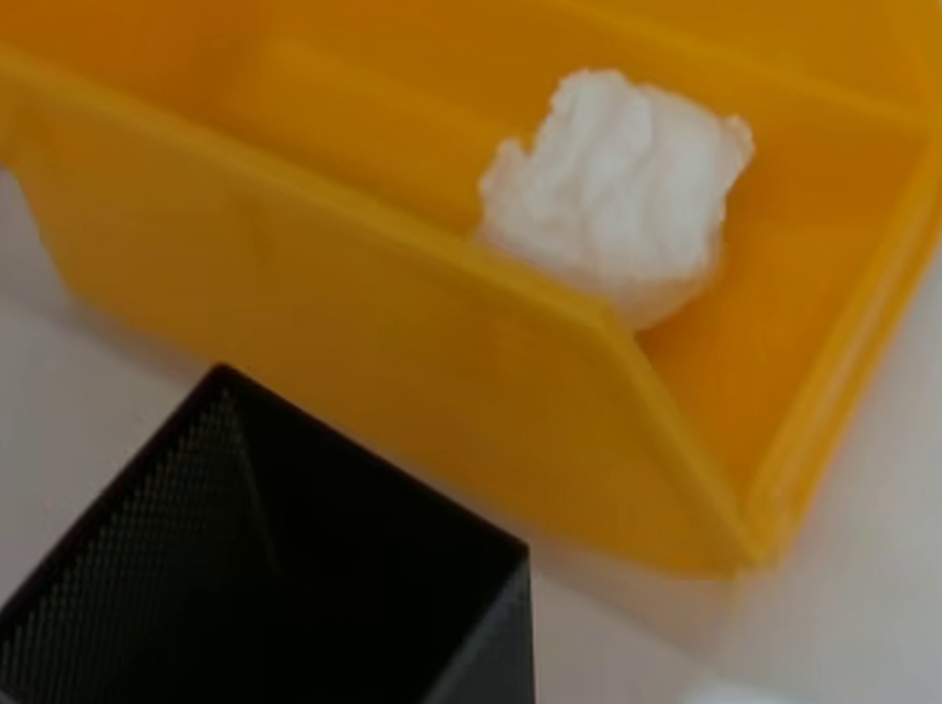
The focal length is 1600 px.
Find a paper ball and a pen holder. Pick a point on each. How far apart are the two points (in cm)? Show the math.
Paper ball: pixel (616, 199), depth ≈ 38.3 cm
Pen holder: pixel (286, 649), depth ≈ 36.2 cm
Gap in the image plane ≈ 12.8 cm
Depth gap = 38.3 - 36.2 = 2.1 cm
Distance = √(gap in the image plane² + depth gap²) = √(12.8² + 2.1²) = 13.0 cm
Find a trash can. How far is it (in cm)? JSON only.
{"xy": [328, 17], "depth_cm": 47.4}
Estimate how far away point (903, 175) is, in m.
0.39
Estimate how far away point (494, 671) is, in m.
0.28
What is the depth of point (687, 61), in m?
0.41
